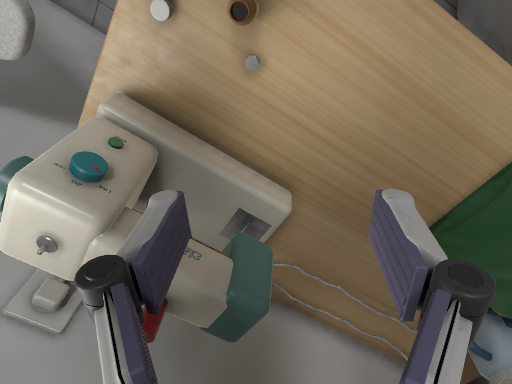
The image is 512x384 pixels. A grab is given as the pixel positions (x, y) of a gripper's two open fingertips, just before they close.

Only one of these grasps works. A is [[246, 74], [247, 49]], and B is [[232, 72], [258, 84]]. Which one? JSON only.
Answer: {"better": "A", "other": "misses"}

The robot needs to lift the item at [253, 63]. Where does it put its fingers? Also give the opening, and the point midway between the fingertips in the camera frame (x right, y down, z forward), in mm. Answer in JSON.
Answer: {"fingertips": [[239, 55], [265, 68]], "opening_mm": 42, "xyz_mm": [-5, -189, 482]}

